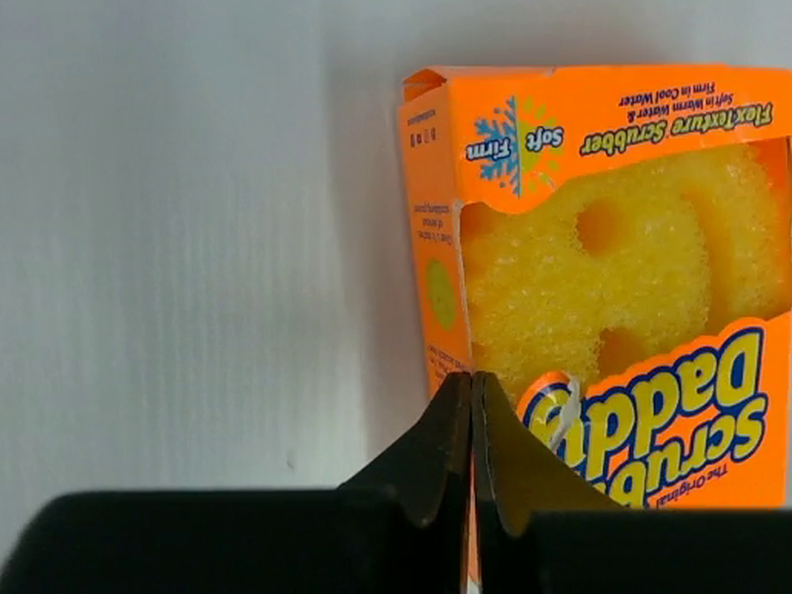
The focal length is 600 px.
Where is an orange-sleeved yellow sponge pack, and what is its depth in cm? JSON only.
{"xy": [602, 210], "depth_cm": 14.8}
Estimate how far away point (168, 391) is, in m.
0.163
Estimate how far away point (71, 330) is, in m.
0.151
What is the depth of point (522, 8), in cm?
17.9
